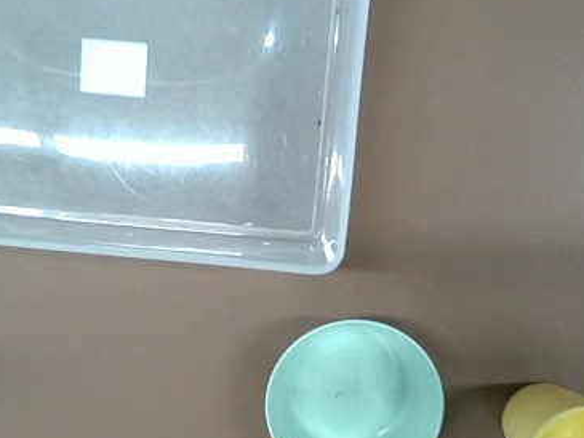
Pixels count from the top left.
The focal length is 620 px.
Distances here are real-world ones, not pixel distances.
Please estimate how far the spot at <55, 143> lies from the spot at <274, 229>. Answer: 6.4in.
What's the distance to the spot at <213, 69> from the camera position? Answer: 17.2in.
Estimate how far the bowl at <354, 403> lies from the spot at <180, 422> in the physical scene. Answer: 5.1in.
